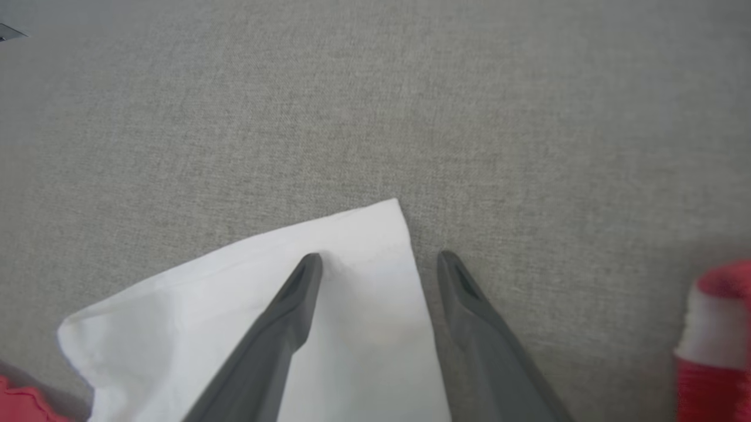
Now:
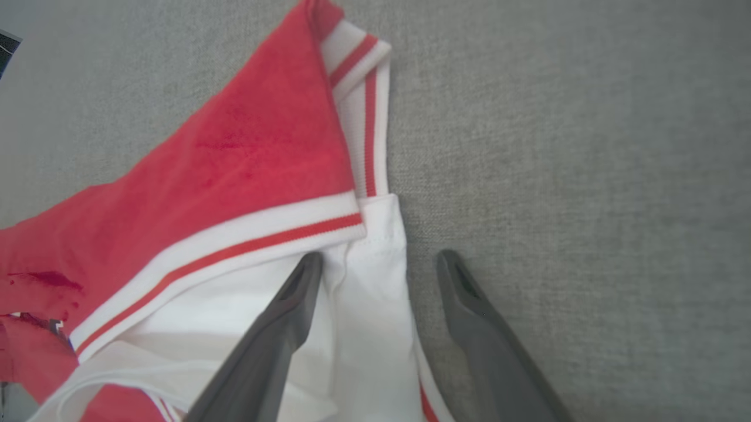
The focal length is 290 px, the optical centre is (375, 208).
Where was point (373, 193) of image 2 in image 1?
moved
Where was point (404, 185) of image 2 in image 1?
moved
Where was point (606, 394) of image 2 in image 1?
out of view
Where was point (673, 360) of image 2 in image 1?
out of view
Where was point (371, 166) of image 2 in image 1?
moved
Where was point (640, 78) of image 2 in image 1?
out of view
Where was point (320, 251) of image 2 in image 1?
moved
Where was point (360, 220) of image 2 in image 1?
moved
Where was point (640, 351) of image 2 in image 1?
out of view
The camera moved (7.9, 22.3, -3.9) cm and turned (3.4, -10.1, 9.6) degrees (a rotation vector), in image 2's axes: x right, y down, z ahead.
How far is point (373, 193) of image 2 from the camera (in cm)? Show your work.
Match in image 1: it moved, so can't triangulate
Estimated depth ≈ 9.2 cm
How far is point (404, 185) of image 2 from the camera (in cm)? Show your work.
Match in image 1: it moved, so can't triangulate
Estimated depth ≈ 9.2 cm
